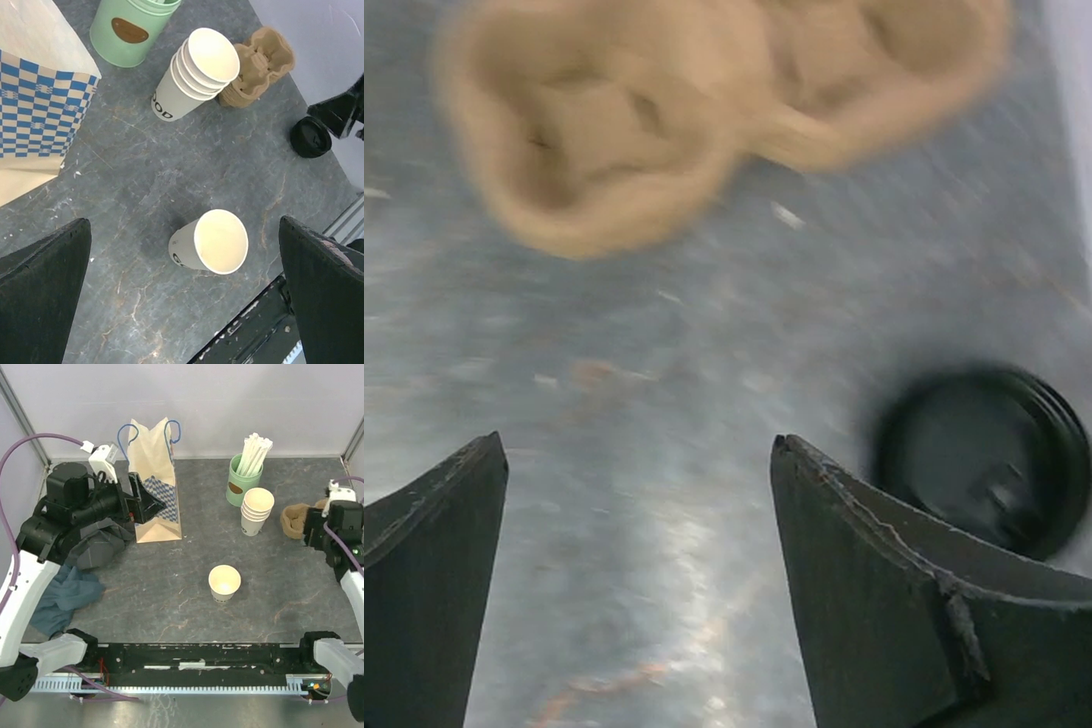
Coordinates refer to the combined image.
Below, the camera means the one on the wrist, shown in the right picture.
Question: Can you tell how far the black lid at (981, 461) is from the camera, in m? Roughly is fine. Tell me briefly.
Answer: 0.30 m from the camera.

Question: Which way is the black lid at (981, 461), left or right of the gripper jaws? Tell me briefly.
Answer: right

Question: Tell me the distance between the camera and the brown pulp carrier at (688, 110). Answer in m. Roughly is fine. Tell me briefly.
Answer: Looks like 0.27 m.

Question: Is my end effector aligned on the brown pulp carrier at (688, 110) inside 0.011 m? Yes or no?
Answer: no

